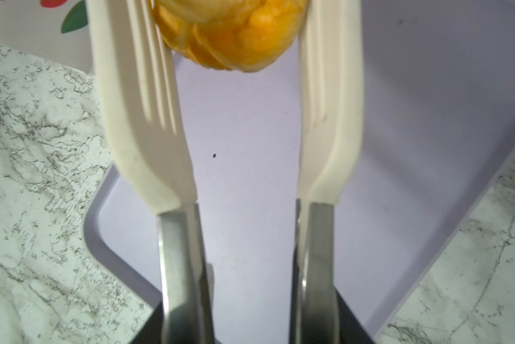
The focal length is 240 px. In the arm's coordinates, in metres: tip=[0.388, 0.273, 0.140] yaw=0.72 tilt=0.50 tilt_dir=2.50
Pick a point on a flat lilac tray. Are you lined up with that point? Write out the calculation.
Flat lilac tray: pixel (403, 80)
Going straight down, the gripper lands at: (272, 202)
Error right in the picture ~ 0.108 m
Error up in the picture ~ 0.099 m
Picture right, in the arm's axes = (cos(yaw), sin(yaw)) = (cos(0.72), sin(0.72)) = (0.752, 0.659)
Picture up, in the arm's axes = (-sin(yaw), cos(yaw)) = (-0.659, 0.752)
Move = error right * picture right + error up * picture up = 0.108 * (0.752, 0.659) + 0.099 * (-0.659, 0.752) = (0.016, 0.146) m
New position = tip + move = (0.388, 0.273) + (0.016, 0.146) = (0.404, 0.419) m
Distance to move = sqrt(0.016**2 + 0.146**2) = 0.147 m
Lined up (within 0.02 m)? 0.147 >= 0.02, so no
